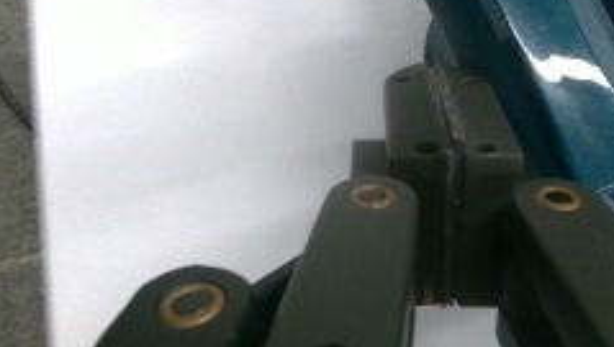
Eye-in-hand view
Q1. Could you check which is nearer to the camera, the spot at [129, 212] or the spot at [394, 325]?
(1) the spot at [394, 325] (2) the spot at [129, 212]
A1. 1

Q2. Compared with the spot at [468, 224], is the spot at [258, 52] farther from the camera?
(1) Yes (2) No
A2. 1

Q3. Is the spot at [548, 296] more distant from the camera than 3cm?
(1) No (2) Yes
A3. 2

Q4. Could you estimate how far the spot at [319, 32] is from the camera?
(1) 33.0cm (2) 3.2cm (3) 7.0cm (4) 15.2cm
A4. 4

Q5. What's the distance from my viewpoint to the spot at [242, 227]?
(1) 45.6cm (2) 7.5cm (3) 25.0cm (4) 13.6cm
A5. 4

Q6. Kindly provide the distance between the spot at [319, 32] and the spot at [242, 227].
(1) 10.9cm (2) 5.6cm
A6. 2

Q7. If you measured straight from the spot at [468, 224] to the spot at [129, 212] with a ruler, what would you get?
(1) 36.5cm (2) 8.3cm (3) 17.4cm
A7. 2

